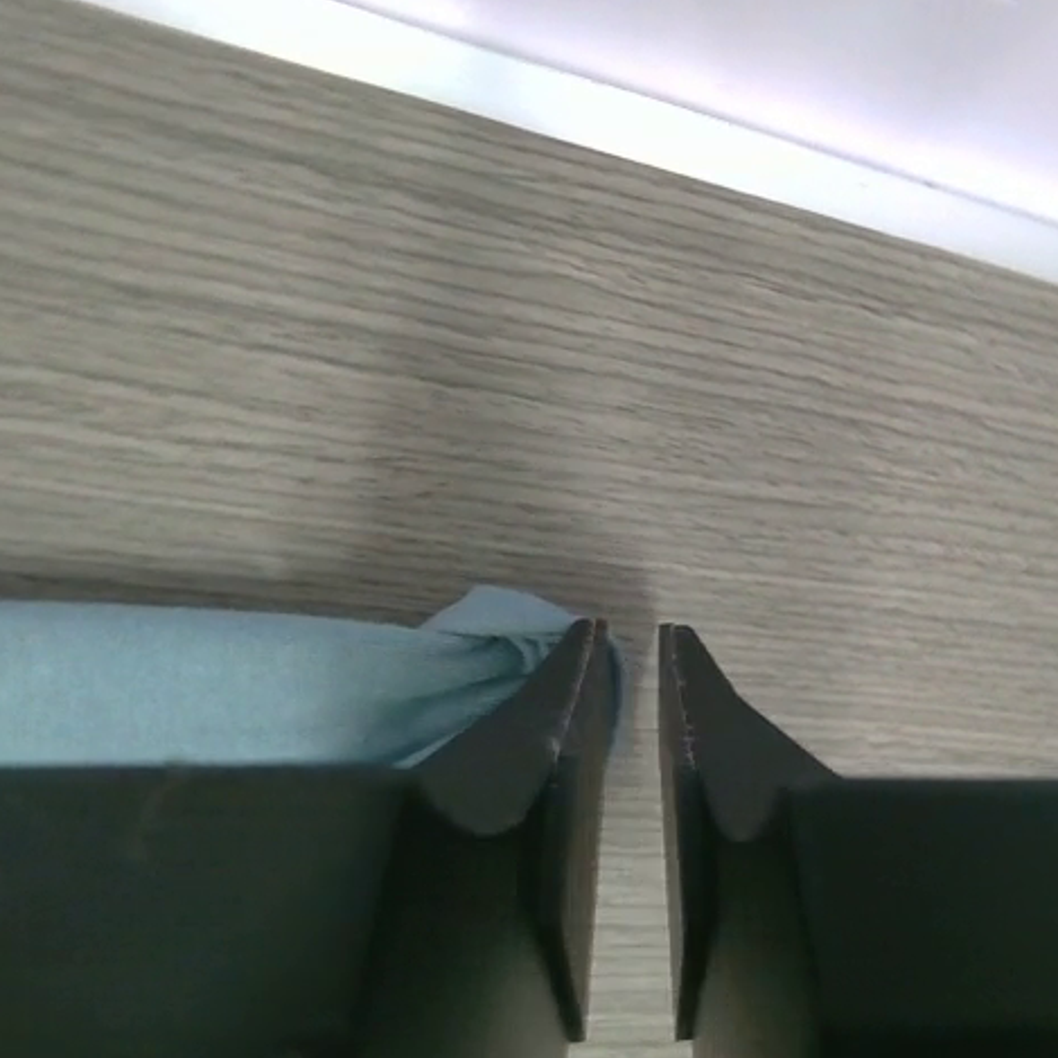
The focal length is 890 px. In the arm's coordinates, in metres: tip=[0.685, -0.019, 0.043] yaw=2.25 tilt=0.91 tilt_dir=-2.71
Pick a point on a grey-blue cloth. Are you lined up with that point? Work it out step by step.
Grey-blue cloth: at (488, 637)
Where the gripper would land if lowered vertically: (609, 631)
Gap right in the image: about -0.022 m
Gap up in the image: about 0.000 m
Image right, in the arm's axes = (cos(yaw), sin(yaw)) = (cos(2.25), sin(2.25)) = (-0.628, 0.778)
Image up, in the arm's axes = (-sin(yaw), cos(yaw)) = (-0.778, -0.628)
Move = gap right * image right + gap up * image up = -0.022 * (-0.628, 0.778) + 0.000 * (-0.778, -0.628) = (0.014, -0.017) m
Goal = tip + move = (0.685, -0.019) + (0.014, -0.017) = (0.699, -0.036) m
Distance to move = sqrt(0.014^2 + (-0.017)^2) = 0.022 m
Lined up (within 0.02 m)? 0.022 >= 0.02, so no
